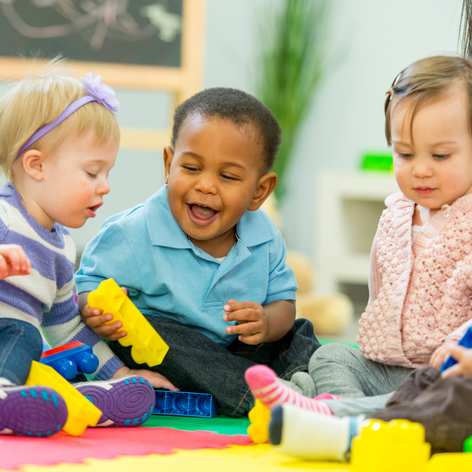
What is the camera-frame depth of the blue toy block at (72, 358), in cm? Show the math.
Opposite edges: (41, 363), (91, 346)
Real size parallel to the image plane ~ 6.1 cm
Size in the image = sqrt((91 - 41)**2 + (363 - 346)**2) = 53 px
Focal length ~ 1580 px
Distance = focal length * real size / size in the image = 1580 * 6.1 / 53 = 181.8 cm
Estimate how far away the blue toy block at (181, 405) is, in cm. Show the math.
Opposite edges: (155, 401), (217, 405)
Real size parallel to the image plane ~ 7.3 cm
Size in the image = sqrt((217 - 155)**2 + (405 - 401)**2) = 62 px
Distance = focal length * real size / size in the image = 1580 * 7.3 / 62 = 186.0 cm
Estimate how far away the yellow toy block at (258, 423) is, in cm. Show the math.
Opposite edges: (257, 399), (255, 443)
Real size parallel to the image plane ~ 4.6 cm
Size in the image = sqrt((257 - 255)**2 + (443 - 399)**2) = 44 px
Distance = focal length * real size / size in the image = 1580 * 4.6 / 44 = 165.2 cm
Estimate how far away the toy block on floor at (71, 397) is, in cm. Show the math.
Opposite edges: (31, 365), (96, 423)
Real size parallel to the image plane ~ 9.5 cm
Size in the image = sqrt((96 - 31)**2 + (423 - 365)**2) = 87 px
Distance = focal length * real size / size in the image = 1580 * 9.5 / 87 = 172.5 cm
